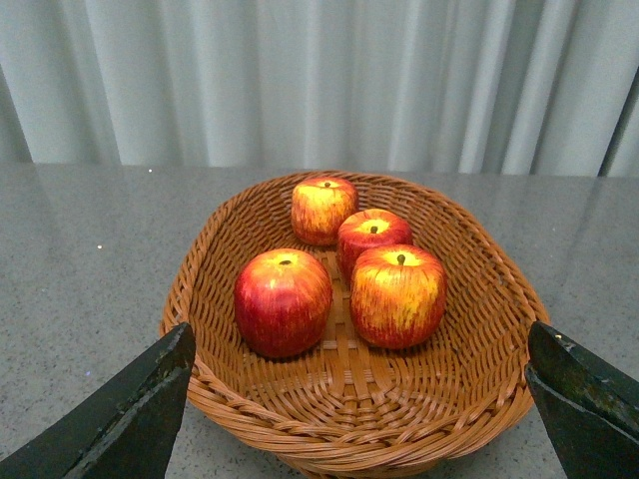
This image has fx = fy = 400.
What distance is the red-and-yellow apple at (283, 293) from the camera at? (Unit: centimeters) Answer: 25.5cm
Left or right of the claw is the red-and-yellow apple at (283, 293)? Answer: left
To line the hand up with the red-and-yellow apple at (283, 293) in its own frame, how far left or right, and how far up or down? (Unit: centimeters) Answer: left 3.2cm and down 8.5cm
